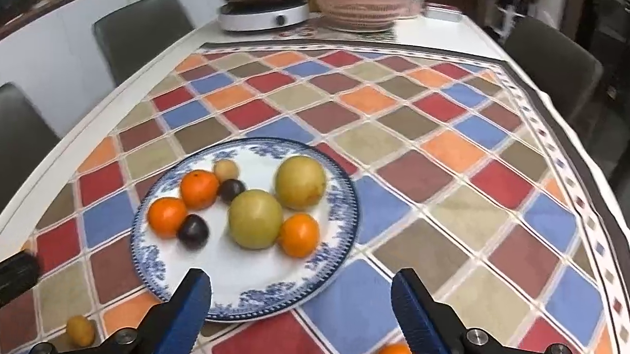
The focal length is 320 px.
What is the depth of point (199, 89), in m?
0.511
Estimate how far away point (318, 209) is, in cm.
29.1
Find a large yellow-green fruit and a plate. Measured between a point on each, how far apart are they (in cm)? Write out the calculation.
Large yellow-green fruit: pixel (254, 212), depth ≈ 24.8 cm
Plate: pixel (251, 283), depth ≈ 23.9 cm
Offset in the image plane ≈ 5.6 cm
Depth offset = 24.8 − 23.9 = 0.9 cm
Total distance = √(offset in the image plane² + depth offset²) = √(5.6² + 0.9²) = 5.7 cm
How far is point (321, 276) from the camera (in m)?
0.231
